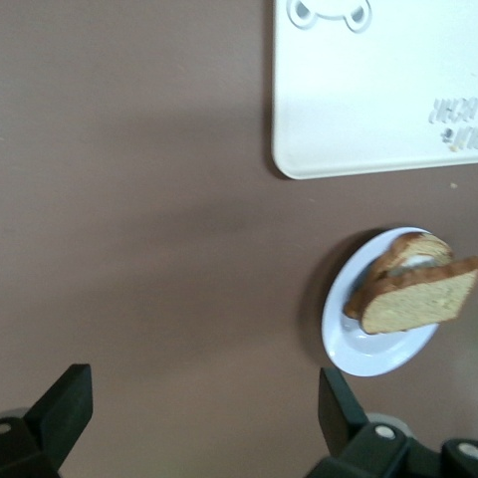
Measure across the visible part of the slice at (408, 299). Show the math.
Actual span ~ 14.3 cm
Opposite edges: (363, 310), (474, 285)
Apparent span = sqrt((474 - 363)**2 + (310 - 285)**2) = 114 px
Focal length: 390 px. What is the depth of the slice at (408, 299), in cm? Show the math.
Depth = focal length * actual span / apparent span = 390 * 14.3 / 114 = 48.9 cm
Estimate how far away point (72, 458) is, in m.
0.444
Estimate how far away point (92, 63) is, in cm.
33.8
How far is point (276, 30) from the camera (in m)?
0.387
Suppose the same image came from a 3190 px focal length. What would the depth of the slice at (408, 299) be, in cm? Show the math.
Depth = focal length * actual span / apparent span = 3190 * 14.3 / 114 = 400.1 cm
